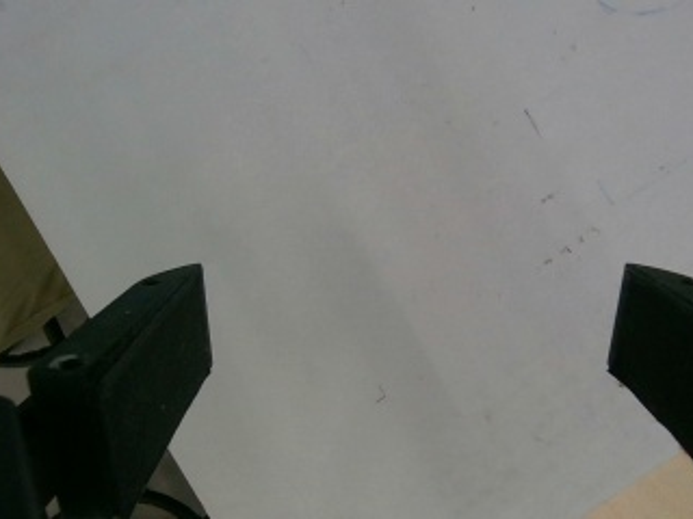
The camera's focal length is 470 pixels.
Prompt: Estimate the real-world distance between the point at (531, 478) and the bare sheet near (395, 217).
Response: Looks like 14.5 cm.

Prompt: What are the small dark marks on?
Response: The pale white surface

Prompt: Measure the point at (445, 109) to the point at (390, 342), straight line.
Response: It's about 11.9 cm.

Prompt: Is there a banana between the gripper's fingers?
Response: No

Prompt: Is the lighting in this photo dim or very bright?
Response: Rather dim

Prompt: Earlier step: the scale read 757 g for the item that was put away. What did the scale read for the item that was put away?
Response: 757 g

